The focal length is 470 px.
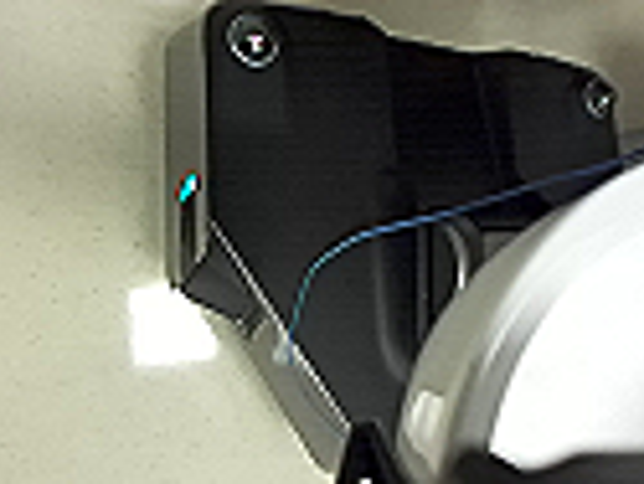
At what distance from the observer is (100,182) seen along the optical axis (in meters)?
0.719

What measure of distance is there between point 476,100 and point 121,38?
0.553m

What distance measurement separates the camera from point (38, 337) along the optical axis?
69.9 centimetres

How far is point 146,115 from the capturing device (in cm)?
74.1

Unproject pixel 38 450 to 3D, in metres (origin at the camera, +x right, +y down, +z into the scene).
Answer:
(-0.430, 0.317, 0.705)

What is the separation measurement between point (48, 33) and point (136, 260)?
1.191 feet

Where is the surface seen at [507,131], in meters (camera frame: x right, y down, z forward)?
(0.259, -0.155, 0.653)

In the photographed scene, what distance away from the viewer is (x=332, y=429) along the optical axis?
55.0 cm

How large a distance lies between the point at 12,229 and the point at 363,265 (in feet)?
1.737

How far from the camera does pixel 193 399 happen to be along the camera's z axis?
77.6 centimetres

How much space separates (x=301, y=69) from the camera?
20.79 inches

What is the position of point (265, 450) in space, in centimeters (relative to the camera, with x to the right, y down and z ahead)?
(-9.9, 36.6, 81.9)

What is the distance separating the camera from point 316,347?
484 millimetres

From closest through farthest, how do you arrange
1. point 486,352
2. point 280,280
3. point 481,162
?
point 486,352, point 280,280, point 481,162

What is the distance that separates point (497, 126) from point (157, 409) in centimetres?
68.3

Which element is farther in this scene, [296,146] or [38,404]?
[38,404]

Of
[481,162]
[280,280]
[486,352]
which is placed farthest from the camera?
[481,162]

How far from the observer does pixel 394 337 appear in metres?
0.515

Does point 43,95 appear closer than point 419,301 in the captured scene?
No

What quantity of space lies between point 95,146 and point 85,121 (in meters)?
0.041

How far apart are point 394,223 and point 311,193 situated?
10.0cm

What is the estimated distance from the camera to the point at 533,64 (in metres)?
0.682
